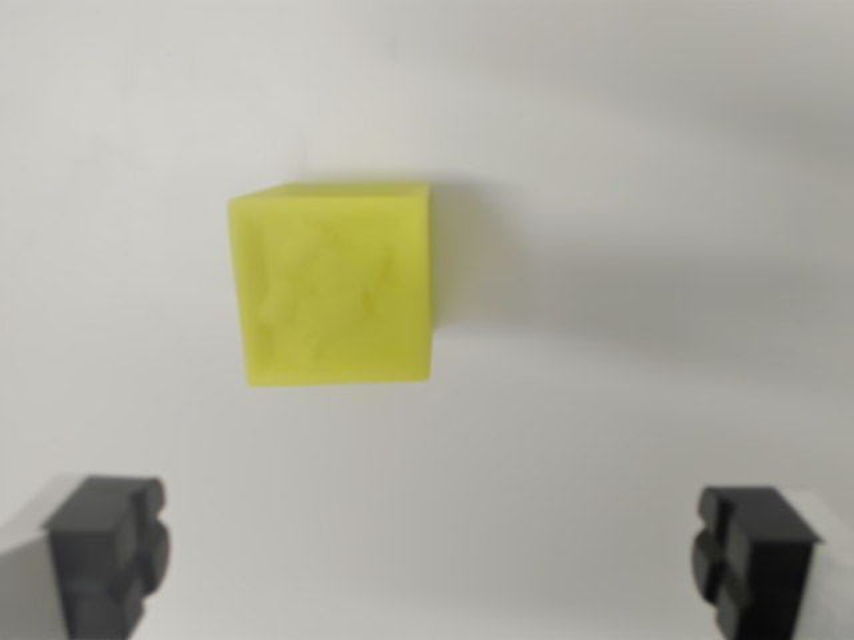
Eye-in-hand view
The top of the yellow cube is 0.053 m above the table.
